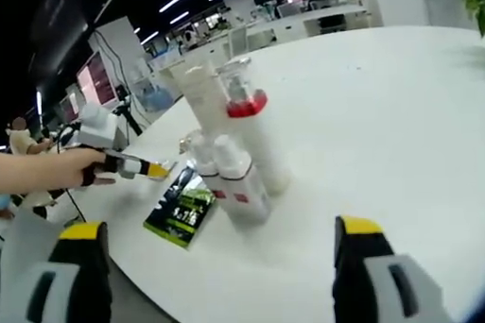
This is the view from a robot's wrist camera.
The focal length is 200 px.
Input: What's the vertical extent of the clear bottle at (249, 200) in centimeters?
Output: 11.3 cm
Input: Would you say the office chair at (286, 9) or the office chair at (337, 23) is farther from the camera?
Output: the office chair at (286, 9)
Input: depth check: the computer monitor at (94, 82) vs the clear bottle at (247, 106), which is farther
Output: the computer monitor
